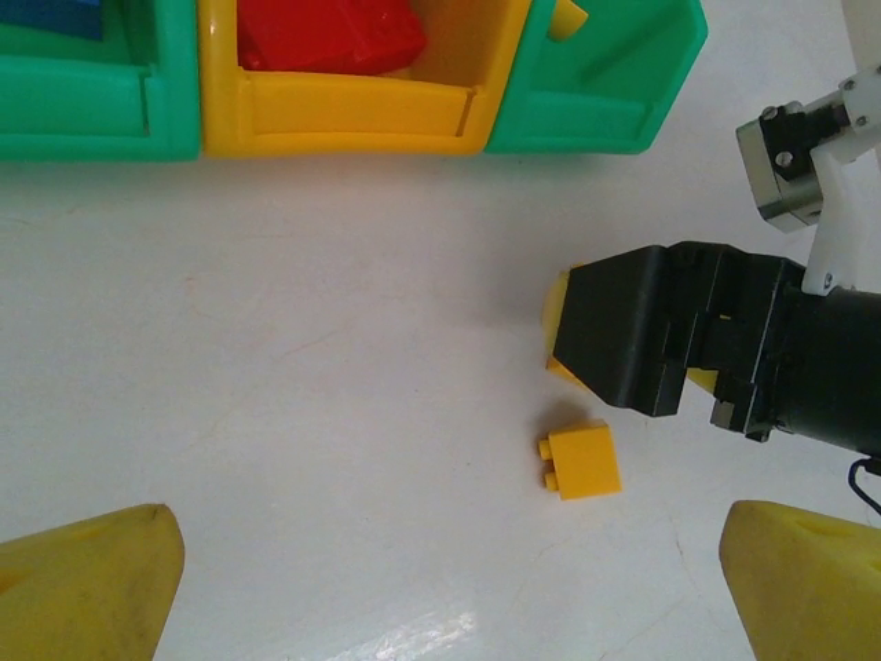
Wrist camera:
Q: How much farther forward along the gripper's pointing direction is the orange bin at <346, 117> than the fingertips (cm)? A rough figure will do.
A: 14
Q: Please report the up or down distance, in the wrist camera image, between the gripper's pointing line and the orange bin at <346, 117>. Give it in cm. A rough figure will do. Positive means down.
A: -6
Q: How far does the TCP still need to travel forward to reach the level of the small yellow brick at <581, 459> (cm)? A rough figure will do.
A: 14
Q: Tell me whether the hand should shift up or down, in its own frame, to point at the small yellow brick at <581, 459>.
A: down
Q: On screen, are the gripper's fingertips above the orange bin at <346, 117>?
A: No.
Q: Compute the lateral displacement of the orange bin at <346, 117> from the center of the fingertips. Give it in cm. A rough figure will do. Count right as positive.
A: -4
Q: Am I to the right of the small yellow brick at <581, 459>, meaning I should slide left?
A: No.
